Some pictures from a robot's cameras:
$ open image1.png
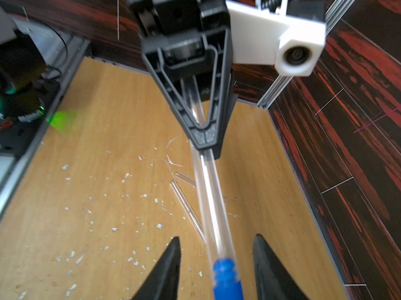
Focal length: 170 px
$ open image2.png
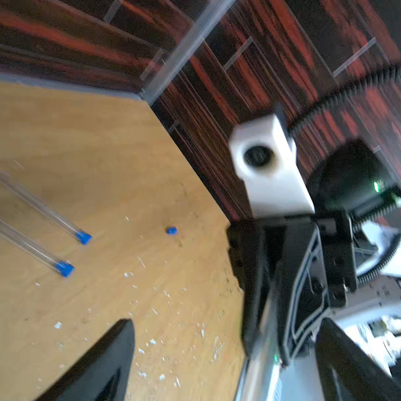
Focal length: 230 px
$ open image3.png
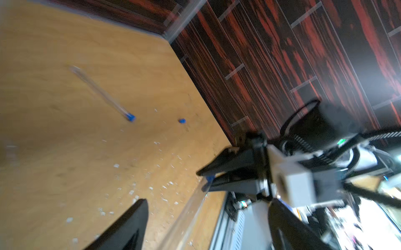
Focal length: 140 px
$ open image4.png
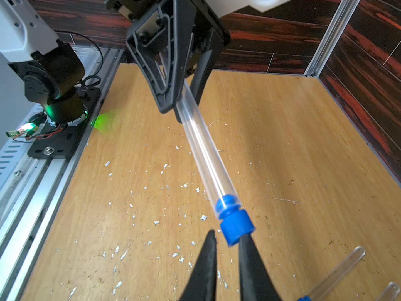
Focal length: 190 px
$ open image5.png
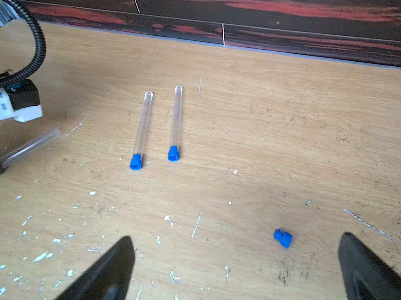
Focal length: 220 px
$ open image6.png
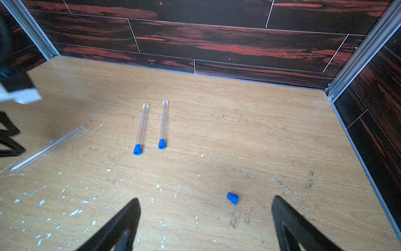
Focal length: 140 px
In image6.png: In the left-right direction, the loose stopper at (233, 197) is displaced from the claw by 2.2 inches right.
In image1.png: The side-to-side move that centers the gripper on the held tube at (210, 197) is 0.1 inches left.
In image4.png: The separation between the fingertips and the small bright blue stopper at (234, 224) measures 0.4 inches.
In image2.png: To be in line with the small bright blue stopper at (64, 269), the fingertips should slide 8.8 inches left.
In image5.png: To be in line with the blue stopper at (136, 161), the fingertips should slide 5.7 inches left.
